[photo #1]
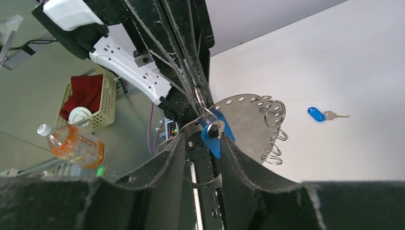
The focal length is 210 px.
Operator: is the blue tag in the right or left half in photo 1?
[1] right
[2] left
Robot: [1] right
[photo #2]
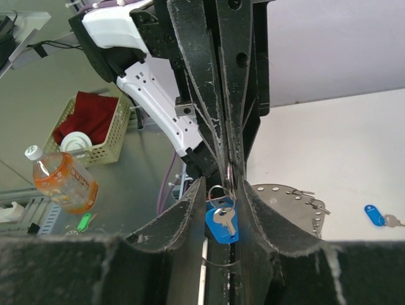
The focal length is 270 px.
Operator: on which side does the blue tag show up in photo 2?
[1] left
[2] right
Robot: [2] right
